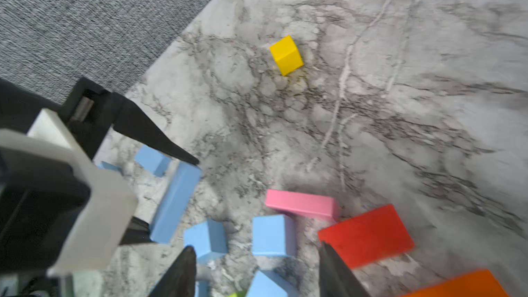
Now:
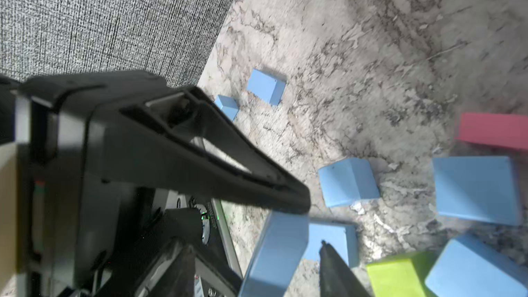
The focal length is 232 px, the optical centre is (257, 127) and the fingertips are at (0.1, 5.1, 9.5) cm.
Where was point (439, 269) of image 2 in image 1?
[250, 294]
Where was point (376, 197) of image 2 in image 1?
[224, 253]
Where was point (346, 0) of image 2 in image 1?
[223, 108]
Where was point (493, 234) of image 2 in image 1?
[284, 268]
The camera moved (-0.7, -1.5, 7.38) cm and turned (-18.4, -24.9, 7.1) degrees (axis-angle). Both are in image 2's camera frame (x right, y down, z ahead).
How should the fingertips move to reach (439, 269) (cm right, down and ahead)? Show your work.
Match in image 1: (250, 294)
Lens distortion: small
With the camera's turn undone = (250, 294) rotated by (18.4, 24.9, -7.1) degrees = (365, 202)
Disparity in x = 365 - 439 = -74 px
Pixels from centre = 365 - 257 = 108 px
Depth = (focal length * move right - pixels from centre * move ahead) / disparity = (232 * (-0.7) - 108 * 7.38) / (-74) = (-162.4 - 797.04) / (-74) = -959.44 / (-74) = 13.0 cm
Right of the camera ≈ 10.2 cm
Down from the camera ≈ 7.4 cm
Offset = (right, down, depth) - fingertips = (10.2, 7.4, 13.0) - (0.1, 5.1, 9.5) = (10.1, 2.3, 3.5) cm
Between the fingers? no
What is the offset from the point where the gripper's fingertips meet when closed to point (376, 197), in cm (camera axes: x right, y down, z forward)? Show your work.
Match in image 1: (224, 253)
Lens distortion: small
With the camera's turn undone = (224, 253) rotated by (18.4, 24.9, -7.1) degrees = (336, 168)
Disparity in x = 336 - 376 = -40 px
Pixels from centre = 336 - 257 = 79 px
Depth = (focal length * move right - pixels from centre * move ahead) / disparity = (232 * (-0.7) - 79 * 7.38) / (-40) = (-162.4 - 583.02) / (-40) = -745.42 / (-40) = 18.6 cm
Right of the camera ≈ 9.6 cm
Down from the camera ≈ 5.2 cm
Offset = (right, down, depth) - fingertips = (9.6, 5.2, 18.6) - (0.1, 5.1, 9.5) = (9.5, 0.1, 9.1) cm
Between the fingers? no
